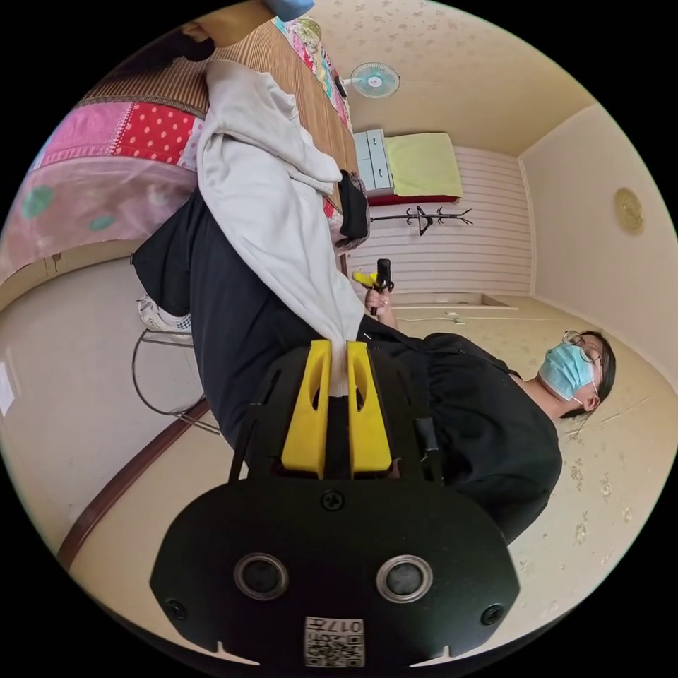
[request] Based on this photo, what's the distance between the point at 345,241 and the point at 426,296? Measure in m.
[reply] ~2.07 meters
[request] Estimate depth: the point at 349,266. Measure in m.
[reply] ~2.98 meters
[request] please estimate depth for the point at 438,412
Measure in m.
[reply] ~0.29 meters
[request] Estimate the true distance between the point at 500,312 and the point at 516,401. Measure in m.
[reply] ~2.04 meters
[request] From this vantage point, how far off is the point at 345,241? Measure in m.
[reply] ~1.18 meters
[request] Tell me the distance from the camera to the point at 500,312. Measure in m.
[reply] ~1.71 meters
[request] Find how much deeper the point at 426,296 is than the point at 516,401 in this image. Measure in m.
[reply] ~2.55 meters
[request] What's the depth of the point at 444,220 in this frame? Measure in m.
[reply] ~2.29 meters
